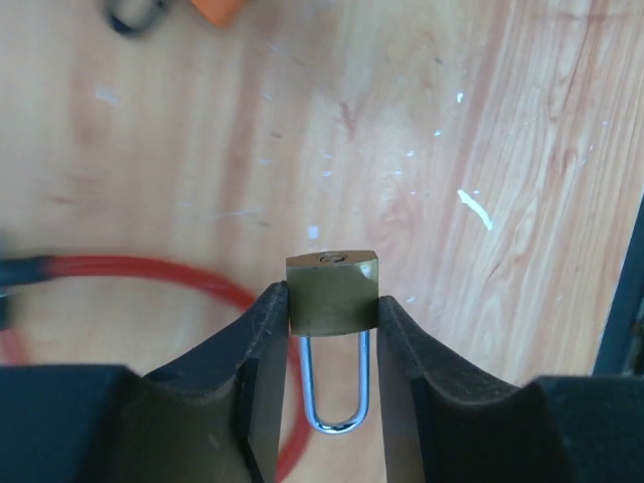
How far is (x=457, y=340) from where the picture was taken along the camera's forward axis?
0.292 meters

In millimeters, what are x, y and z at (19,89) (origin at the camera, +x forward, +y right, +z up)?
(266, -182, 92)

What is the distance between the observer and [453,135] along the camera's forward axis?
0.897ft

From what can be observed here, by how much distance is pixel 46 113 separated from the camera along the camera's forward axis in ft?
0.880

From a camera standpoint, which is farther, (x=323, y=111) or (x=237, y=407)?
(x=323, y=111)

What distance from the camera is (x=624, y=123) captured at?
27.4 cm

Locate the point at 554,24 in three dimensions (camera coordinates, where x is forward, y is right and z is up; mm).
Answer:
(265, 145, 135)

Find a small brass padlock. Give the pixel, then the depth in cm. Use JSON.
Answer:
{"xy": [333, 288], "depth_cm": 13.8}

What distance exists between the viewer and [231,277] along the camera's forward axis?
0.283 m

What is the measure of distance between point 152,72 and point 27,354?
200 millimetres

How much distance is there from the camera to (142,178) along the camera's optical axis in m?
0.274

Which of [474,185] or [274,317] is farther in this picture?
[474,185]

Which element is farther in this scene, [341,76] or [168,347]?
[168,347]

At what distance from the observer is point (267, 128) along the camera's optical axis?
0.271 m

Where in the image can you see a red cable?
(134, 268)

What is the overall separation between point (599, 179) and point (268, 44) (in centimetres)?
22.9

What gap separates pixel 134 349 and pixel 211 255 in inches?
3.26

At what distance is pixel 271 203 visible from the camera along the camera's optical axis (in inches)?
10.93

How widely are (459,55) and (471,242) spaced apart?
0.385 ft
